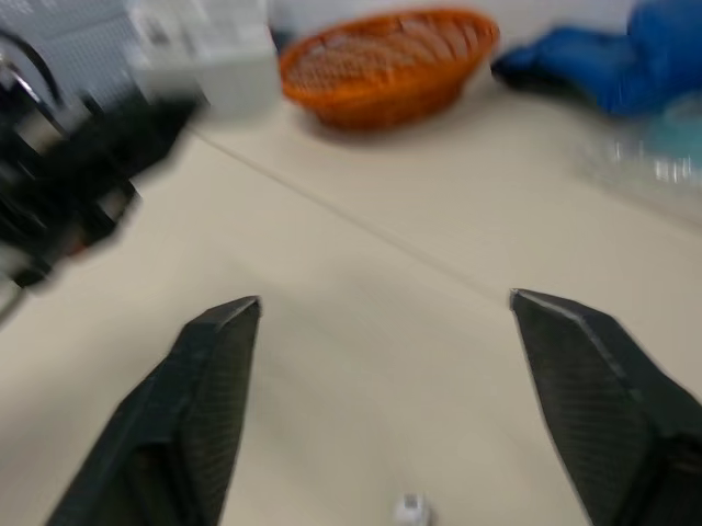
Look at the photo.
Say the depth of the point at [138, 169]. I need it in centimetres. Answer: 18.4 cm
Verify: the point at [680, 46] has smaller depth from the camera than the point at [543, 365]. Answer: nope
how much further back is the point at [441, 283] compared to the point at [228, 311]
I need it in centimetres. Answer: 23.6 cm
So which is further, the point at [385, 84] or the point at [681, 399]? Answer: the point at [385, 84]
